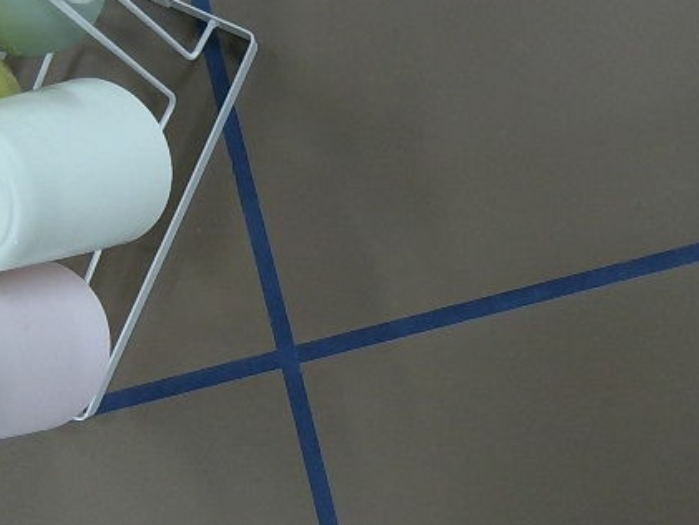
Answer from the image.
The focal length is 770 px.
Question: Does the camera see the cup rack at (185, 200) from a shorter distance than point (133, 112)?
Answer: nope

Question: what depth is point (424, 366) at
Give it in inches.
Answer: 16.4 in

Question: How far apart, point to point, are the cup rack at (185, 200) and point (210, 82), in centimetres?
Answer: 6.7 cm

